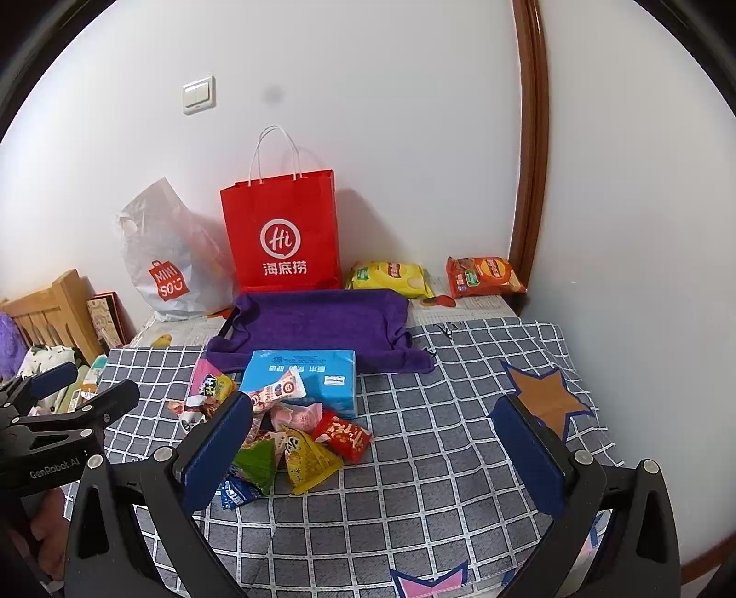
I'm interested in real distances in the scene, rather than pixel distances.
how far the spot at column 278, row 342 from the spot at column 430, row 482
Use a full sentence. The distance from the spot at column 278, row 342 to the spot at column 430, row 482 is 35.3 centimetres.
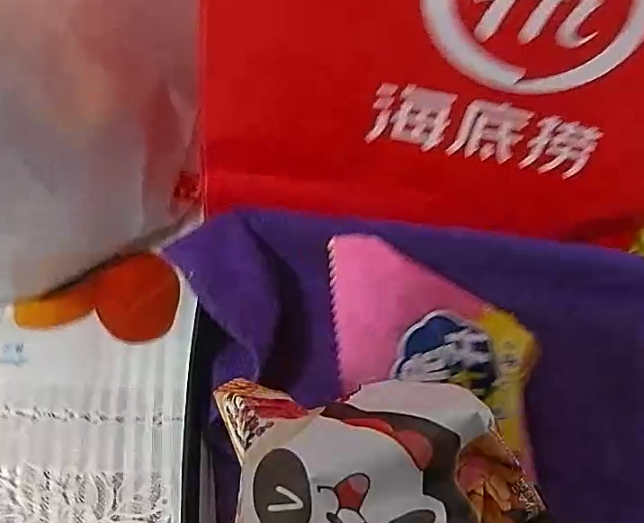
how far the spot at column 425, row 396 from the spot at column 75, row 417
Use a full sentence. The distance from the spot at column 425, row 396 to the spot at column 75, row 417 is 17.0 centimetres.
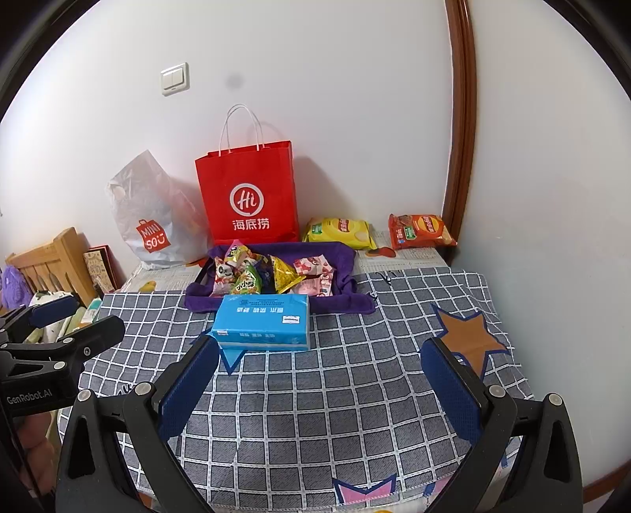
how far the spot at column 297, row 454 from the spot at column 129, row 304
Use a full sentence. The distance from the spot at column 297, row 454 to the spot at column 129, row 304 is 50.2 centimetres.
